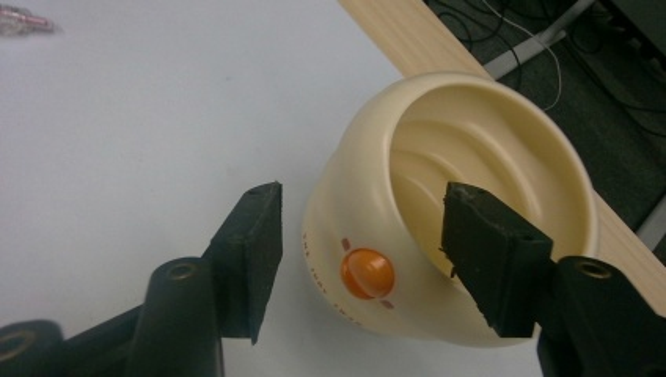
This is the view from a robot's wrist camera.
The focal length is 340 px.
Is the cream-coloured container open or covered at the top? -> The cream-coloured container is open at the top.
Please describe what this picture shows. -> The picture shows a cream-coloured, rounded container with an orange knob-like feature on its side, resting near the wooden edge of a white table between two black gripper fingers, with cables over a dark floor in the background.
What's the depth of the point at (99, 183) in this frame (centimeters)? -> 17.6 cm
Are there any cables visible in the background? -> Yes, several cables are visible near the floor in the upper right.
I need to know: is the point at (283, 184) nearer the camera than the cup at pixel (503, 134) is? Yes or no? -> No
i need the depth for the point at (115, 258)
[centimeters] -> 16.6 cm
